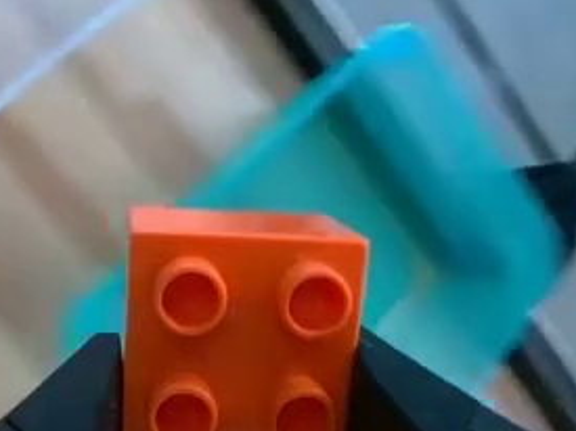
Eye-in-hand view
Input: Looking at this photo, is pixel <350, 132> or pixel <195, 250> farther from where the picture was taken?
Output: Farther: pixel <350, 132>
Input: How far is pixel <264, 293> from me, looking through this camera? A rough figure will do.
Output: The camera is 0.09m from pixel <264, 293>.
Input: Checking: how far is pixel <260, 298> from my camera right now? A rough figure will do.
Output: 0.09m from the camera.
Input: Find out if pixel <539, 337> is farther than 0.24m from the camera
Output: Yes
